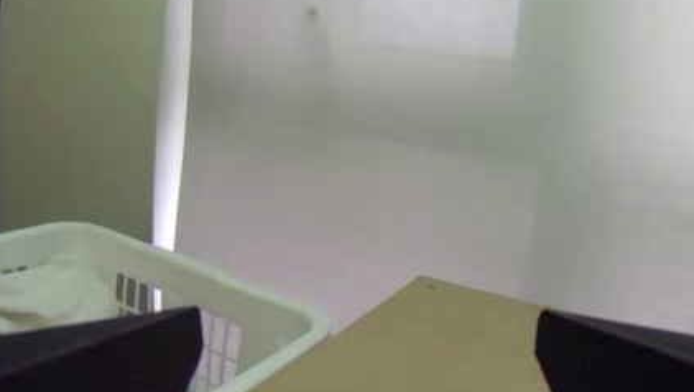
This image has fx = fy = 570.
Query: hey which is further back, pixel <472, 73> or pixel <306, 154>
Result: pixel <306, 154>
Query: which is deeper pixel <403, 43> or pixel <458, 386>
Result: Pixel <403, 43> is more distant.
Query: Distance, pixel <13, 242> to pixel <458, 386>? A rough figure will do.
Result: Around 521 mm, point to point.
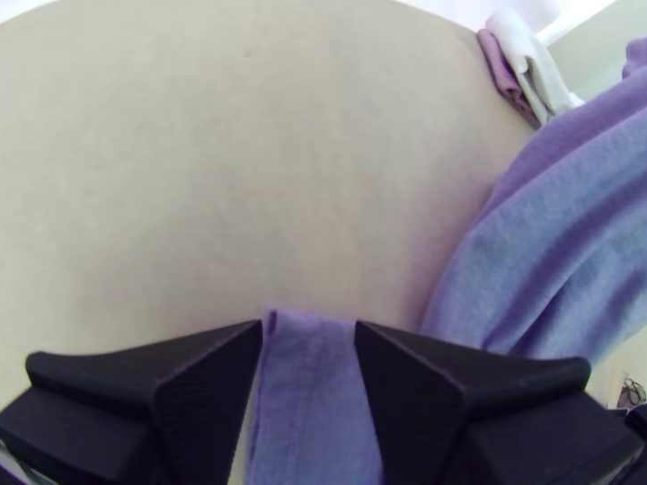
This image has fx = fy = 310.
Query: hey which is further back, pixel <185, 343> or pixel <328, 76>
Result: pixel <328, 76>
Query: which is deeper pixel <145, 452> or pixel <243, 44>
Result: Pixel <243, 44> is more distant.
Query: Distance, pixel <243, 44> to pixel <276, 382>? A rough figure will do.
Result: Around 182 mm, point to point.
